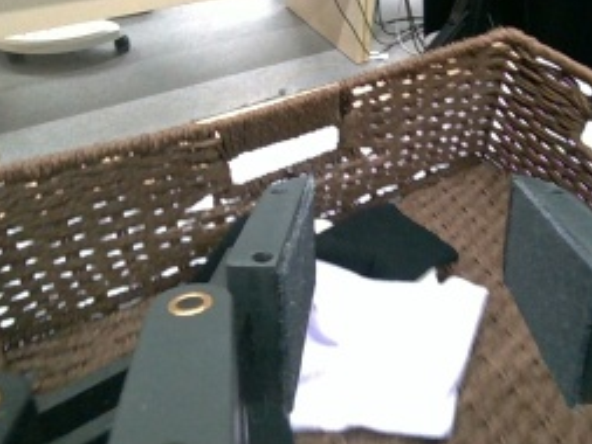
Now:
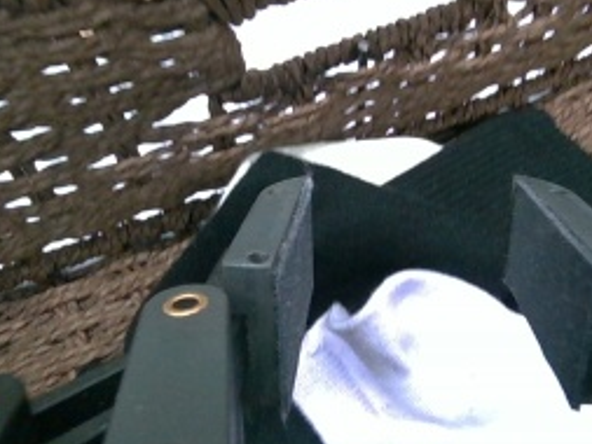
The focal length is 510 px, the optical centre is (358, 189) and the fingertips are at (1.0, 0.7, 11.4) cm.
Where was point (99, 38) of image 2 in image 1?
[171, 167]
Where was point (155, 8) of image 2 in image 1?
[196, 153]
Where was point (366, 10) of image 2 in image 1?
[287, 155]
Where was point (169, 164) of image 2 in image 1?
[192, 232]
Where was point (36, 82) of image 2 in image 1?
[139, 187]
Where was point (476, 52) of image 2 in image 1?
[348, 174]
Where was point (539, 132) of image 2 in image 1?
[392, 215]
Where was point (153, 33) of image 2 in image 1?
[193, 165]
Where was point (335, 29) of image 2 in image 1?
[275, 164]
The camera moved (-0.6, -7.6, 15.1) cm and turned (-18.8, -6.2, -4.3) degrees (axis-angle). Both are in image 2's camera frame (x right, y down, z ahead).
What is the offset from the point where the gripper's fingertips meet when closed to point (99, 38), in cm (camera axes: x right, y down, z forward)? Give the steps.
In image 1: (171, 167)
Lens distortion: small
With the camera's turn undone = (171, 167) rotated by (18.8, 6.2, 4.3) degrees = (229, -19)
Parallax in x = 229 − 99 = 130 px
Pixels from centre = 229 − 358 = -129 px
Depth = (focal length × move right − pixels from centre × move ahead) ÷ parallax = (510 × (-0.6) − (-129) × 15.1) ÷ 130 = (-306 − (-1947.9)) ÷ 130 = 1641.9 ÷ 130 = 12.6 cm
Right of the camera = (x − centre x) × depth ÷ focal length = (99 − 358) × 12.6 ÷ 510 = -6.4 cm
Down from the camera = (y − centre y) × depth ÷ focal length = (38 − 189) × 12.6 ÷ 510 = -3.7 cm
Offset = (right, down, depth) − fingertips = (-6.4, -3.7, 12.6) − (1.0, 0.7, 11.4) = (-7.4, -4.4, 1.2) cm
If I closed now, would that point be between the fingertips? no
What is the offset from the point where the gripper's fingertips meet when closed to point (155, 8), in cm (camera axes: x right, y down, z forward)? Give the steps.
In image 1: (196, 153)
Lens distortion: small
With the camera's turn undone = (196, 153) rotated by (18.8, 6.2, 4.3) degrees = (254, -33)
Parallax in x = 254 − 155 = 99 px
Pixels from centre = 254 − 358 = -104 px
Depth = (focal length × move right − pixels from centre × move ahead) ÷ parallax = (510 × (-0.6) − (-104) × 15.1) ÷ 99 = (-306 − (-1570.4)) ÷ 99 = 1264.4 ÷ 99 = 12.8 cm
Right of the camera = (x − centre x) × depth ÷ focal length = (155 − 358) × 12.8 ÷ 510 = -5.1 cm
Down from the camera = (y − centre y) × depth ÷ focal length = (8 − 189) × 12.8 ÷ 510 = -4.5 cm
Offset = (right, down, depth) − fingertips = (-5.1, -4.5, 12.8) − (1.0, 0.7, 11.4) = (-6.1, -5.2, 1.4) cm
If I closed now, would that point be between the fingertips? no
